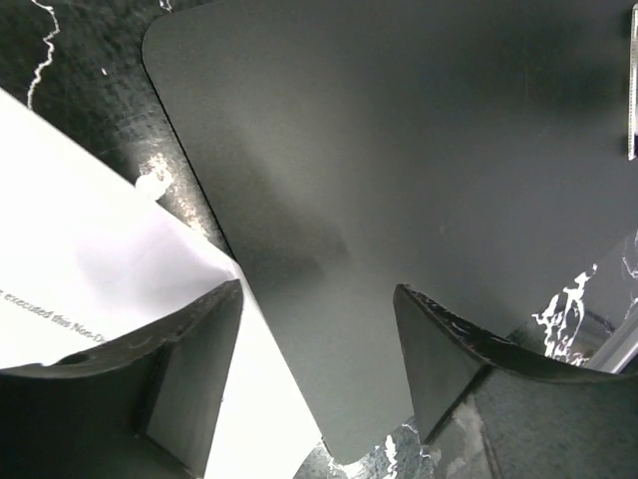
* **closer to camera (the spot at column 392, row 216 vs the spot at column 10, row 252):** the spot at column 10, row 252
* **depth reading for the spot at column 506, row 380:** 6.1 centimetres
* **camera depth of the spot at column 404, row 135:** 17.5 centimetres
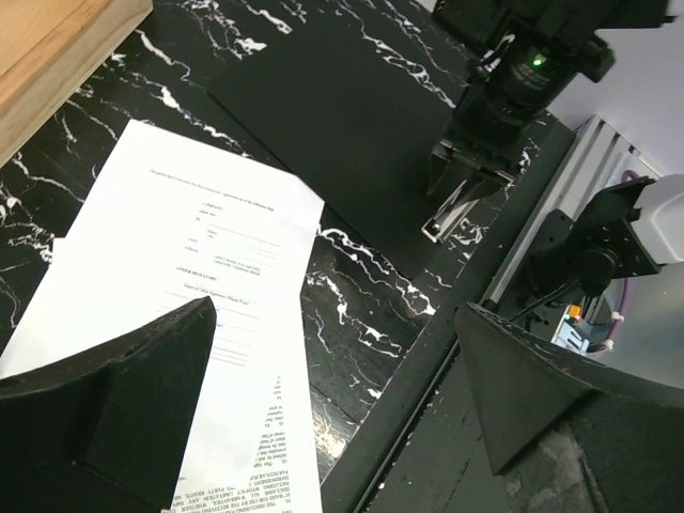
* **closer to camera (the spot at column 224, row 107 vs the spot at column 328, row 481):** the spot at column 328, row 481
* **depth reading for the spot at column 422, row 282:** 44.4 centimetres
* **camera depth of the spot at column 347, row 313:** 40.8 centimetres
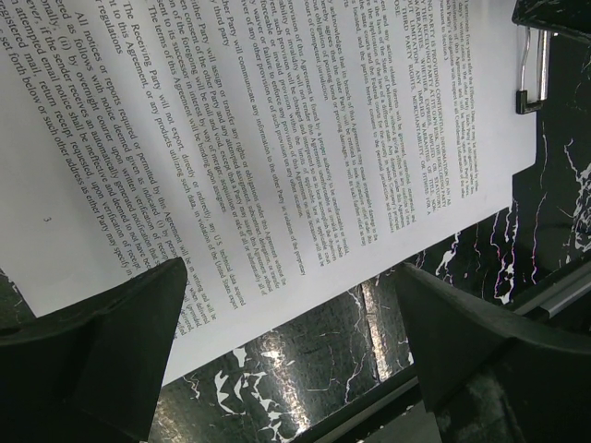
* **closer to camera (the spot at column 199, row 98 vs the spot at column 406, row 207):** the spot at column 199, row 98
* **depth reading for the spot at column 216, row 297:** 19.1 centimetres
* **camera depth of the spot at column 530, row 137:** 26.0 centimetres
